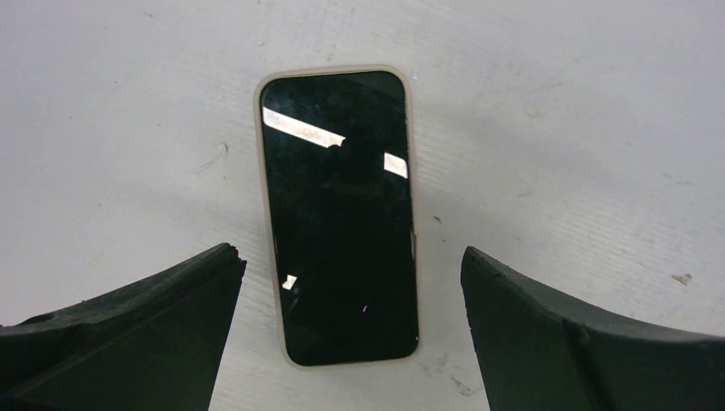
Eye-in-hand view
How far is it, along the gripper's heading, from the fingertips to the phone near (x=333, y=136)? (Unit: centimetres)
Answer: 5.9 cm in the pointing direction.
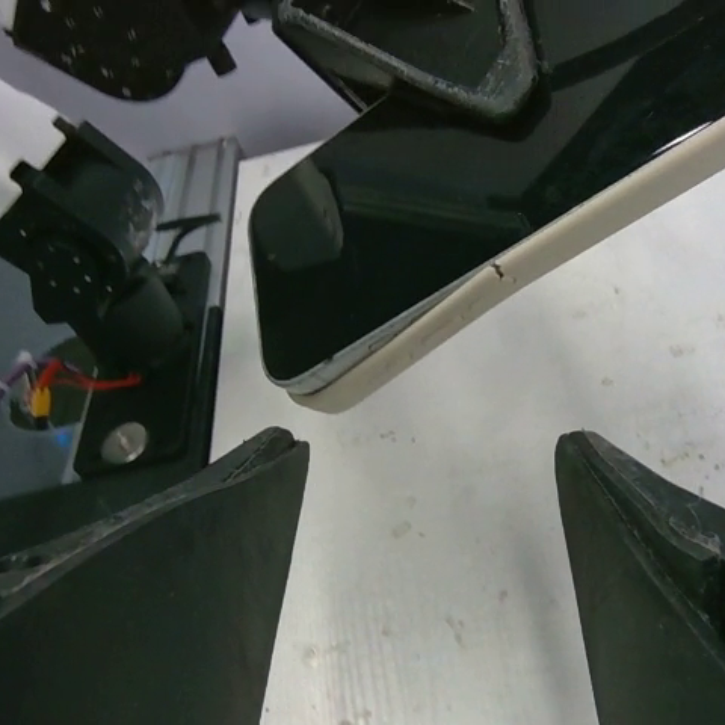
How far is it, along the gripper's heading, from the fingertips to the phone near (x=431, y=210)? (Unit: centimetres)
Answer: 4.2 cm in the pointing direction.
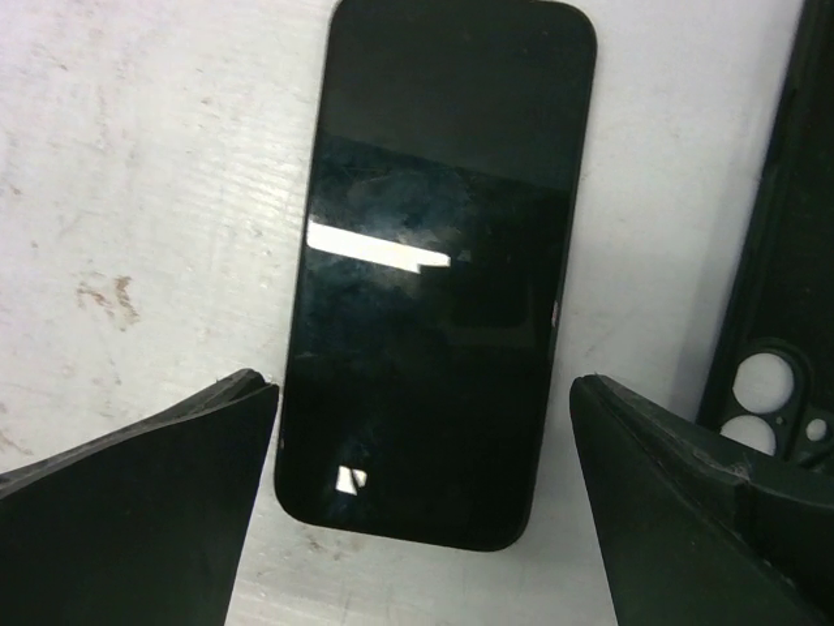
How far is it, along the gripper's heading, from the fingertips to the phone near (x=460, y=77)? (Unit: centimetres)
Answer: 6.1 cm in the pointing direction.
